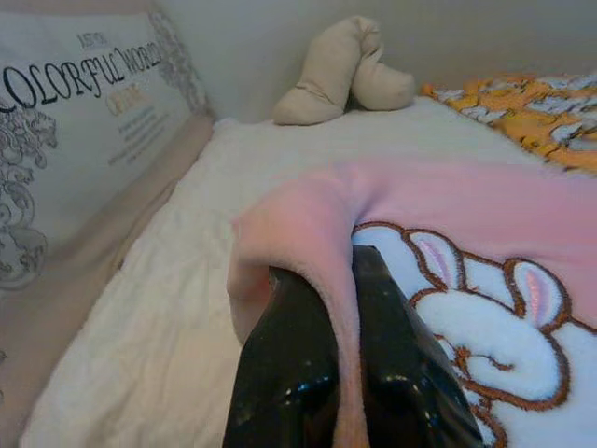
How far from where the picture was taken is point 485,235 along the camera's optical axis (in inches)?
4.42

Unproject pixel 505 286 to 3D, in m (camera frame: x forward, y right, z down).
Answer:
(0.103, 0.055, 0.016)

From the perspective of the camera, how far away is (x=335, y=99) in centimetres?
122.4

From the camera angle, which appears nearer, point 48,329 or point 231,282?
point 231,282

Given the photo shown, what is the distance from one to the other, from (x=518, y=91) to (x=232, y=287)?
1.364m

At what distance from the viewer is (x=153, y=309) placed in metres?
0.486

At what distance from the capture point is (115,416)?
360 millimetres

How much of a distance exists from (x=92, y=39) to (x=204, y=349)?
673 mm

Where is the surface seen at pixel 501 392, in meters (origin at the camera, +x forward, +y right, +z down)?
(0.080, 0.042, 0.035)

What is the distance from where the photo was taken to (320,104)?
1.201 m

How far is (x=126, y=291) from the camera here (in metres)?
0.529

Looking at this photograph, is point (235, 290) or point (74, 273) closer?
point (235, 290)

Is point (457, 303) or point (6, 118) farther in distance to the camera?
point (6, 118)

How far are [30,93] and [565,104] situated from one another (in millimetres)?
1213

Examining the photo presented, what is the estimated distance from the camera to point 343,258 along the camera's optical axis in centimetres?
7.3

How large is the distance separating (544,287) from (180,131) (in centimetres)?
109.6

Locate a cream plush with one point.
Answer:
(341, 69)

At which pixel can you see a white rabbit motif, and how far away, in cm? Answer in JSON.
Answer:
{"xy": [475, 326], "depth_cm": 9.1}

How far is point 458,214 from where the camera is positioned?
0.384ft
